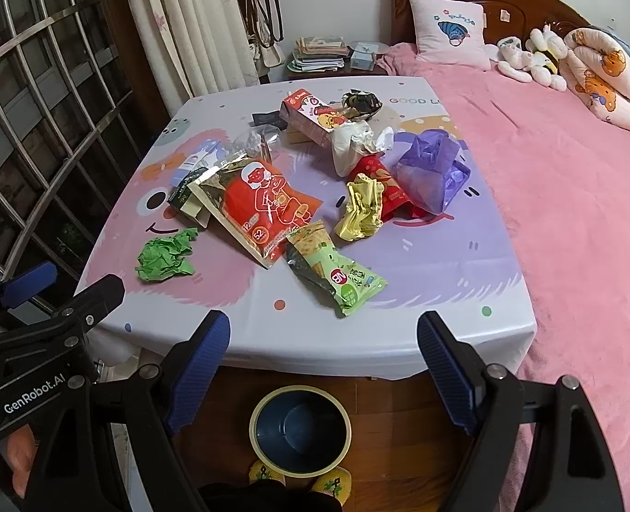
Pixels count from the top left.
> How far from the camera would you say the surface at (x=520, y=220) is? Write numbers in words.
fifty-one centimetres
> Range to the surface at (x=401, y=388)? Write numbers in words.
eighty-five centimetres
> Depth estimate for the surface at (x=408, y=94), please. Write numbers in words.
fifty-seven centimetres
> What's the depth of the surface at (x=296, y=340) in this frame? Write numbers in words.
thirty centimetres
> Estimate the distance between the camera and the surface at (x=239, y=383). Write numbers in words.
ninety-one centimetres
